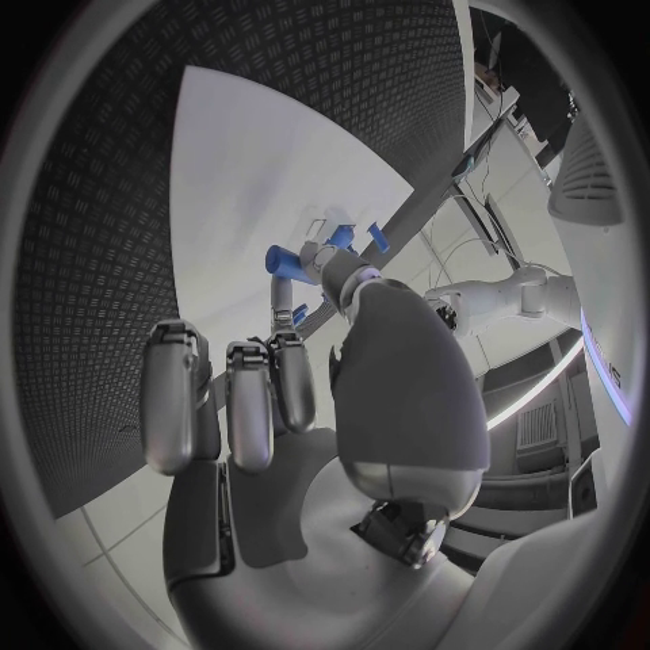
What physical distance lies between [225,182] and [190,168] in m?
0.022

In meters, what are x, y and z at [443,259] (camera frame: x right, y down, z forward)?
(0.957, -0.406, 1.189)

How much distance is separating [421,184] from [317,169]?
0.321 meters

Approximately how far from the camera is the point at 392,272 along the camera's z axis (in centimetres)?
145.7

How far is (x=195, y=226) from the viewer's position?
87 millimetres

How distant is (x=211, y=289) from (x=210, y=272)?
0.060 feet

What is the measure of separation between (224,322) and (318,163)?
16.8 cm

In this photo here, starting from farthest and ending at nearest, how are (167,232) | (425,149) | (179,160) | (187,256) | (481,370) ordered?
(481,370) → (425,149) → (187,256) → (167,232) → (179,160)

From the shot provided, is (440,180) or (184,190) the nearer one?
(184,190)

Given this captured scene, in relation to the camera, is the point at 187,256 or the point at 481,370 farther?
the point at 481,370

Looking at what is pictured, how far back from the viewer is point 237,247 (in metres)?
0.126

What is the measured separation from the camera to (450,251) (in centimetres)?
112.7

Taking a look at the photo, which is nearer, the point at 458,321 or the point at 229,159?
the point at 229,159

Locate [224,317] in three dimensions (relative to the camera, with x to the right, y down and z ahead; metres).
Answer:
(-0.107, -0.006, 0.188)

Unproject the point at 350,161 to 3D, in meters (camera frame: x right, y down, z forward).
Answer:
(0.026, -0.111, 0.131)

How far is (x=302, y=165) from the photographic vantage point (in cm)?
10.7

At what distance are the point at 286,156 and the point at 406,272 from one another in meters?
1.529

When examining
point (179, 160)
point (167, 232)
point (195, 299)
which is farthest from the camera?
point (195, 299)

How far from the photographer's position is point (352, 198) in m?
0.181

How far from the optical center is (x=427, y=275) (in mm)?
1296

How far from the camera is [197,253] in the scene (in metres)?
0.102

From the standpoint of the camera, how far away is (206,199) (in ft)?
0.262
